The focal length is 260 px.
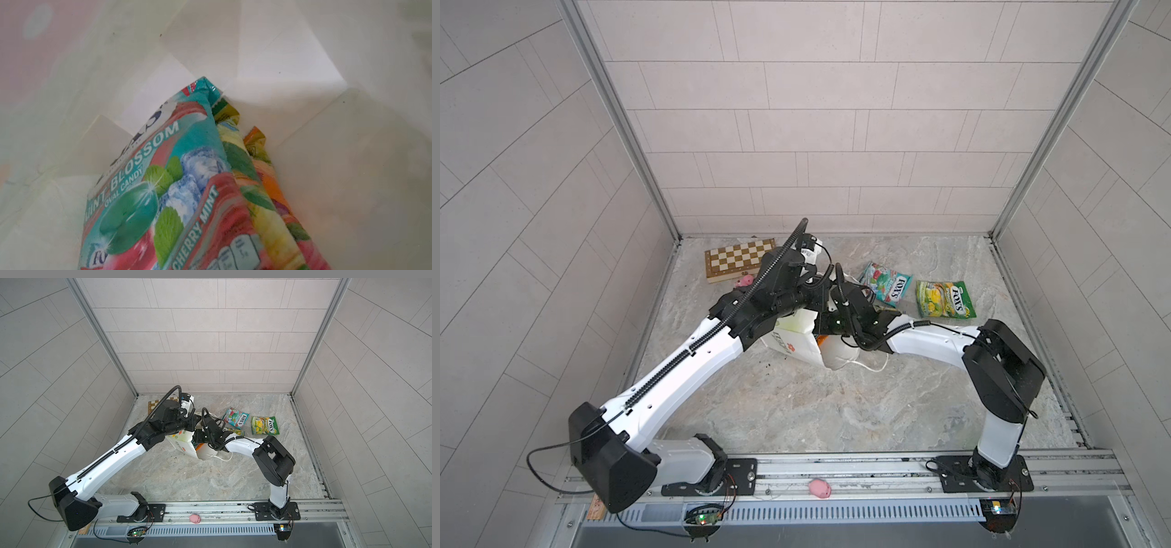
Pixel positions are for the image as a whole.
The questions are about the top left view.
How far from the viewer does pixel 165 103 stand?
6.82 inches

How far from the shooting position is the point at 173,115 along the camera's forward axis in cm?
16.2

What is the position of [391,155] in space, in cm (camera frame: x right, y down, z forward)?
(10.2, 1.3, 16.2)

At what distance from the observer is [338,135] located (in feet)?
0.589

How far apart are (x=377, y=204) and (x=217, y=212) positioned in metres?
0.103

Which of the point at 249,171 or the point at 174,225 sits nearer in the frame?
the point at 174,225

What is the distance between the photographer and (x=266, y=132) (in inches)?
8.00

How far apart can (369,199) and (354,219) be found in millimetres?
14

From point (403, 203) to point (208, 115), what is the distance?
0.119m

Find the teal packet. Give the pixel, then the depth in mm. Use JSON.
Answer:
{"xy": [155, 223], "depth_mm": 132}

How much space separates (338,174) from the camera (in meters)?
0.173

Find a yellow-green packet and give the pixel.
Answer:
(267,234)

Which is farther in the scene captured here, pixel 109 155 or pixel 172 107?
pixel 109 155

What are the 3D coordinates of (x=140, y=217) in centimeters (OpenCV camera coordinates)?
(-4.2, 4.4, 13.8)

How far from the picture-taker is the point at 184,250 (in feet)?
0.380

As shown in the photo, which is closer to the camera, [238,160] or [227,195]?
[227,195]

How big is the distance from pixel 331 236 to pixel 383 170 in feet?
0.157

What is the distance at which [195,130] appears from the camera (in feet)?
0.484

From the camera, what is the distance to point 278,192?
165 mm
